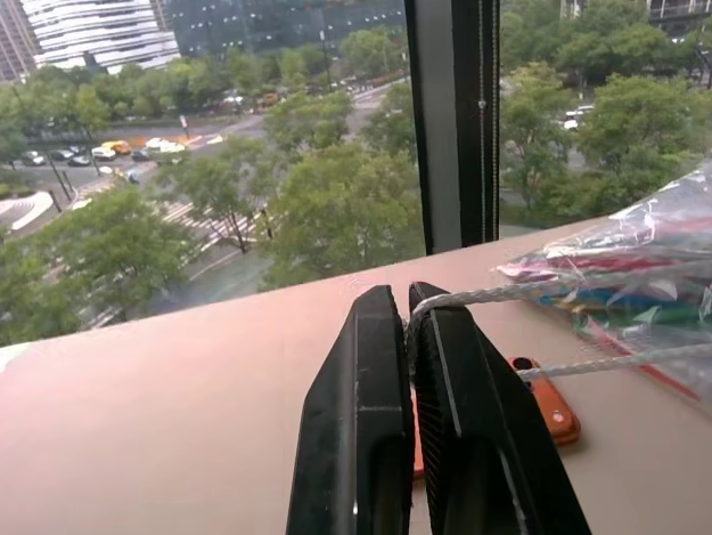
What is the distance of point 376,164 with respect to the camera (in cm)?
114.6

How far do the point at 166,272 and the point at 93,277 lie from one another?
0.570 ft

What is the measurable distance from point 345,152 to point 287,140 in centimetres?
14.5

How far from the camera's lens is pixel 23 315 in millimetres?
1111

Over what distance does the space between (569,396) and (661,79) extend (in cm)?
103.2

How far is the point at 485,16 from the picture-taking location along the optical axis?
83.6cm

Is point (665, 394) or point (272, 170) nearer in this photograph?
point (665, 394)

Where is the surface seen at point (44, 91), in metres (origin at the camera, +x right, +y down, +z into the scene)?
(-0.657, -0.371, 0.937)

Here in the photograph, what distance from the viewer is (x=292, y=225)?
115.7 centimetres

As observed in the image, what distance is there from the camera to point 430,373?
0.237ft

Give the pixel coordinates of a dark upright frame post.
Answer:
(456, 118)

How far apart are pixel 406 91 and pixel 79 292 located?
0.950 meters

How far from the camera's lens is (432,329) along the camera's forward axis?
0.254ft

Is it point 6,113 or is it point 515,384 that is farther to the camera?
point 6,113

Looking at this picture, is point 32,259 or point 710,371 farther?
point 32,259

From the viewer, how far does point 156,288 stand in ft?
3.769

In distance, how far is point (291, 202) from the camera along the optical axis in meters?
1.129

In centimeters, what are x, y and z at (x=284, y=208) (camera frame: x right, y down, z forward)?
(-18.1, -14.9, 113.3)
